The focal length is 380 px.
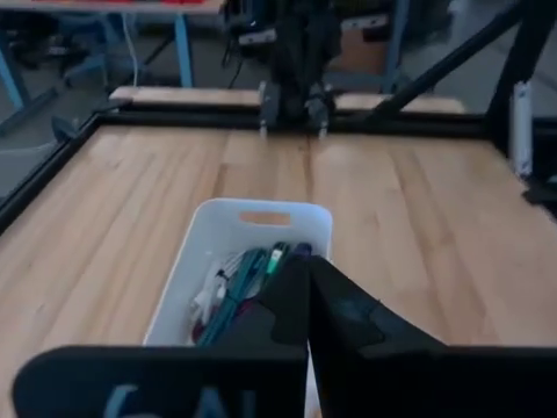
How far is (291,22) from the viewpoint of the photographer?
41.1 cm

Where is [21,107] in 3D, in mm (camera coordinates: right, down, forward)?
(-1949, -769, 2816)

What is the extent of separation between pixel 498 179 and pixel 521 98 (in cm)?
15.4

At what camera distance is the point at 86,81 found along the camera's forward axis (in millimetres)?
3275

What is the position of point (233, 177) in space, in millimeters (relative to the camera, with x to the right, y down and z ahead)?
(-70, -50, 588)

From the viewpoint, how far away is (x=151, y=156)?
63.1 cm

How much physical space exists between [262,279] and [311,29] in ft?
0.905

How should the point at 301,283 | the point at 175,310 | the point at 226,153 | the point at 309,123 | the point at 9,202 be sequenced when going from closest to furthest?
the point at 301,283 → the point at 175,310 → the point at 9,202 → the point at 226,153 → the point at 309,123

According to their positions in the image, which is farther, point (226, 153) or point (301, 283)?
point (226, 153)

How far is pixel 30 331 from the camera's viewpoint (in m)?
0.364

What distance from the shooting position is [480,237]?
49.1 centimetres

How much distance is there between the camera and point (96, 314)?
38.3 centimetres

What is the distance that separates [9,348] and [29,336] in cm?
1.8

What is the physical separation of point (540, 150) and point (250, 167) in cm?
54.9

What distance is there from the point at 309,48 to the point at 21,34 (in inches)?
155.54

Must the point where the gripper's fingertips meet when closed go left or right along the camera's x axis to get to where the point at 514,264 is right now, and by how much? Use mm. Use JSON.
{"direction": "right", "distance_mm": 278}

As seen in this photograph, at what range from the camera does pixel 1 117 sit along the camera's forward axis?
2.720 m

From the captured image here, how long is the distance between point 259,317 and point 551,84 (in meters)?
3.919

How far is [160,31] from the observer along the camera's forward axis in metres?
3.816

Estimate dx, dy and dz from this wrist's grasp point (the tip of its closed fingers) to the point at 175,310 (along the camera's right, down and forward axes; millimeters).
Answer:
(-99, 68, 216)

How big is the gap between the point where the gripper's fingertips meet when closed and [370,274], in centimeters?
34.5

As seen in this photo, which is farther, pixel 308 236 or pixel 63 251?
pixel 63 251

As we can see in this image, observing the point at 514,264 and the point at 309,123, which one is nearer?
the point at 514,264

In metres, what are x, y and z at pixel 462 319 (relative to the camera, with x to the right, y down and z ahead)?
(0.192, 0.116, 0.389)

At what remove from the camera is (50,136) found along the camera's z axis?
2.502 metres

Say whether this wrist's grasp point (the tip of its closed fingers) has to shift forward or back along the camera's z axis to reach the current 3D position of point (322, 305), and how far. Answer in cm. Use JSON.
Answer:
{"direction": "back", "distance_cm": 2.9}

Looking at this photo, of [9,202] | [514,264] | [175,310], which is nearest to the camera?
[175,310]
